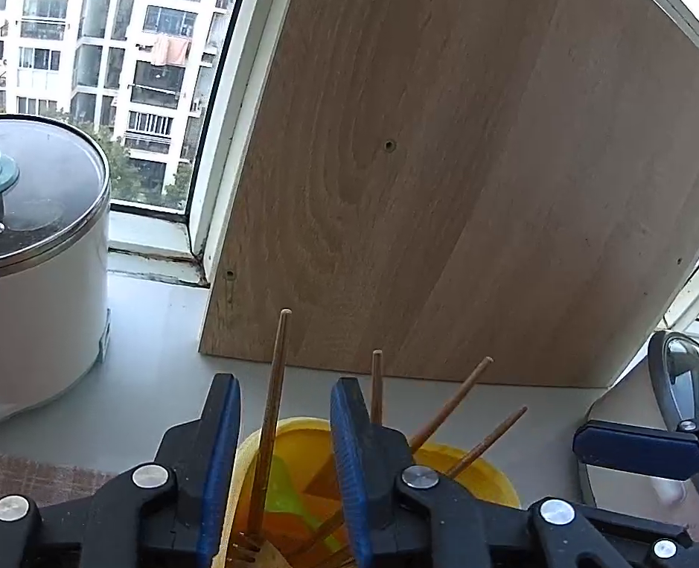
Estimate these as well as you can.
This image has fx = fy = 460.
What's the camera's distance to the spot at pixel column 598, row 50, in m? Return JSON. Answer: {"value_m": 0.281}
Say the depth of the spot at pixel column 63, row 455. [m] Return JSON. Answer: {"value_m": 0.250}
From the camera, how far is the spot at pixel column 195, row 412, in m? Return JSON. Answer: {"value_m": 0.324}
